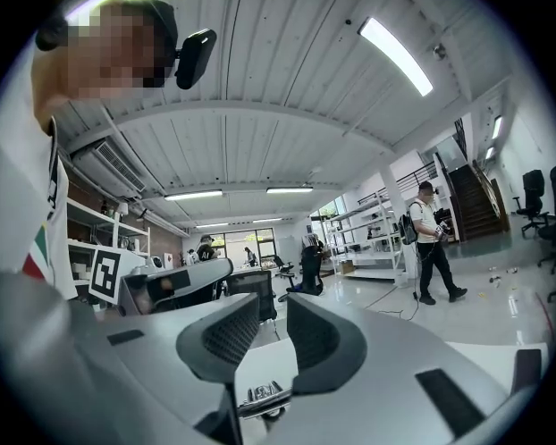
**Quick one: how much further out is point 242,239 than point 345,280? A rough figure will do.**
Around 126 cm deeper.

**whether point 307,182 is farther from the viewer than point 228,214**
No.

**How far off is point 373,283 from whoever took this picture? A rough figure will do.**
278 cm, roughly.

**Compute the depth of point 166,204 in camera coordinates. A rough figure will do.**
298 cm, roughly.

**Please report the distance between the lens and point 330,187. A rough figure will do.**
The camera is 401 cm from point 330,187.

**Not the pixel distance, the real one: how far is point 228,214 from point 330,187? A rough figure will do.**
Just about 350 cm.

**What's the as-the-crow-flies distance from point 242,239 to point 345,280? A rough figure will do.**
About 366 cm apart.

